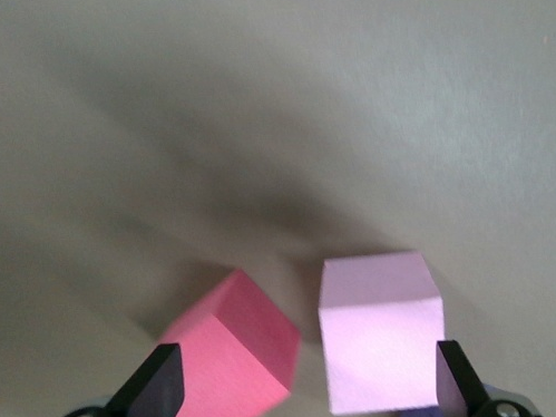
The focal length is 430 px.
Query: If I'm facing the camera, should I look to my right or left of the pale lilac cube seen at (381, 328) to find the red block seen at (231, 361)?
Result: Right.
Query: In standard pixel coordinates, does the pale lilac cube seen at (381, 328) have a larger x-coordinate than the red block seen at (231, 361)?
Result: Yes.
